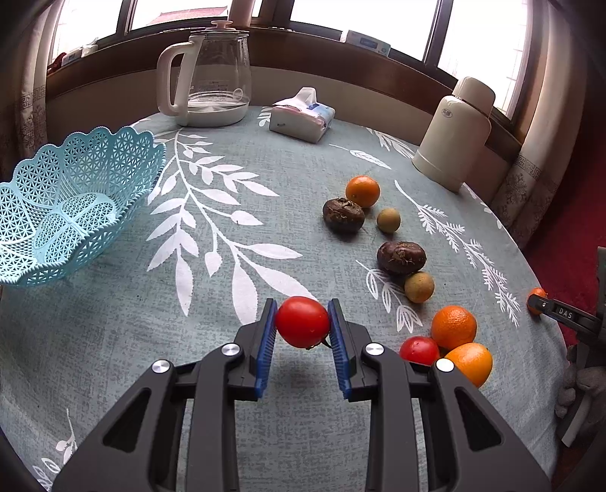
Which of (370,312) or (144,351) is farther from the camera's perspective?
(370,312)

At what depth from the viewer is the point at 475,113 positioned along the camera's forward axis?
286 mm

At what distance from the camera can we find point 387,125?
58.6 cm

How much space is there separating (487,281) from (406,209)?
14.5 centimetres

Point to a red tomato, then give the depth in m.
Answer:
(302, 322), 0.102 m

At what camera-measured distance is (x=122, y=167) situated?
18.3cm

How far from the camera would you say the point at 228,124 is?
1.230 feet

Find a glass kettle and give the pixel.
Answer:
[212,76]

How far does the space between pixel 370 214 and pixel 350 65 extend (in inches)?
19.50

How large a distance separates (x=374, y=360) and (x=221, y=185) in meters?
0.22

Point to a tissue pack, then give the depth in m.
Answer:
[301,117], 0.343 m

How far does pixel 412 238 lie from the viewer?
9.43 inches

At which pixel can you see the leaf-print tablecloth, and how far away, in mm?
(212, 227), 187 mm

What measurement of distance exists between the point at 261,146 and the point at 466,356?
0.33 meters

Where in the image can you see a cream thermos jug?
[455,133]

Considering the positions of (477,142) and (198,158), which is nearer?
(198,158)

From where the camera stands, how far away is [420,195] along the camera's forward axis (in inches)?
12.41

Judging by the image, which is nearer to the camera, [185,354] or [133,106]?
[185,354]

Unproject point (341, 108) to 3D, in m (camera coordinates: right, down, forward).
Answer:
(0.113, -0.384, 0.553)

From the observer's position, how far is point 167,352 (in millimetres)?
108

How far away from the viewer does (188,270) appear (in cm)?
15.3

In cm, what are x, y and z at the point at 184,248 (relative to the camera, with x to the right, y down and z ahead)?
(-9.1, 0.0, 16.5)

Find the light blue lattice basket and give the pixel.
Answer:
[76, 204]
